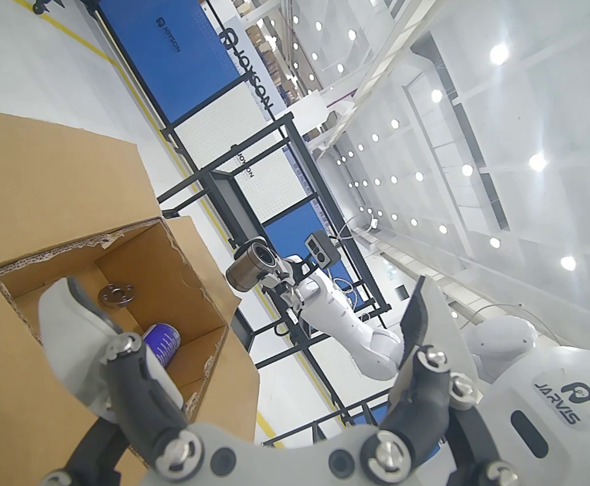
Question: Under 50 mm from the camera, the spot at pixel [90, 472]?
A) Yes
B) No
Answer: B

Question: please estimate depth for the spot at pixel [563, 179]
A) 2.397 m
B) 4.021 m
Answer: B

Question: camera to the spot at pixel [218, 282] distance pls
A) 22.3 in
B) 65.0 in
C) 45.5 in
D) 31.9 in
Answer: A

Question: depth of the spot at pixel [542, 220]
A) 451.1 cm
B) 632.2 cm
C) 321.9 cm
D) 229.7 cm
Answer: A

